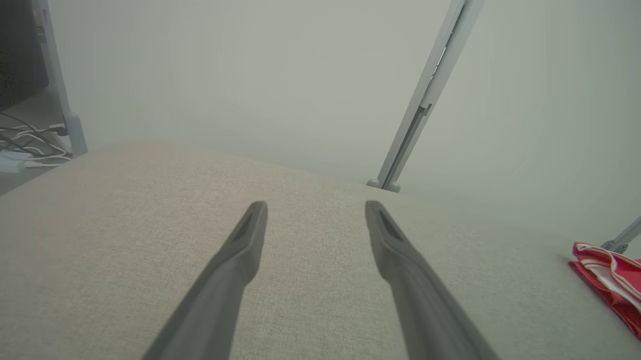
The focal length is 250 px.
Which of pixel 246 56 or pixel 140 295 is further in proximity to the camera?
pixel 246 56

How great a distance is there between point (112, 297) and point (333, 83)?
59.0cm

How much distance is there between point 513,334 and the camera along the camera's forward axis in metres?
0.25

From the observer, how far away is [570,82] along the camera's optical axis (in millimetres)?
618

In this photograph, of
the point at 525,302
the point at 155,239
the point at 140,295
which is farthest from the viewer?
the point at 525,302

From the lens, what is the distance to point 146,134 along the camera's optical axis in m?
0.71

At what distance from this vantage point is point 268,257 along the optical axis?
0.26m

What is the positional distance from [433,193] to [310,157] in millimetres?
425

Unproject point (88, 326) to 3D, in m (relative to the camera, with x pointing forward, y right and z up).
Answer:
(0.175, -0.172, -0.115)

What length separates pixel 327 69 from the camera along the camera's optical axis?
619 mm

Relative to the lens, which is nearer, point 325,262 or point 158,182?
point 325,262

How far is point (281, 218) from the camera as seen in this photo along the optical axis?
1.060 feet

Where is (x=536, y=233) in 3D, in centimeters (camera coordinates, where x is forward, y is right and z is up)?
(47.8, 43.8, -12.2)

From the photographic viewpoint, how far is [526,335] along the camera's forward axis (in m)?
0.25

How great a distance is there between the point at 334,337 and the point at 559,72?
0.84 meters

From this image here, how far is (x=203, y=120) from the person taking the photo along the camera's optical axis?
686 millimetres

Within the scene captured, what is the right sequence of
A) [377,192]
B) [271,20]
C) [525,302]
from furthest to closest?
[271,20], [377,192], [525,302]

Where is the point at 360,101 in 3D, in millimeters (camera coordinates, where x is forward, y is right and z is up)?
(658, 112, 191)

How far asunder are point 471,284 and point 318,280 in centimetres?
19.3

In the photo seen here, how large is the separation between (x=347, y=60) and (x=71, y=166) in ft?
1.86

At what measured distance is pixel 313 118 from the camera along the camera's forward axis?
2.240ft

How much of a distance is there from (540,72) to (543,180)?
350mm

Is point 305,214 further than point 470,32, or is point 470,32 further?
point 470,32
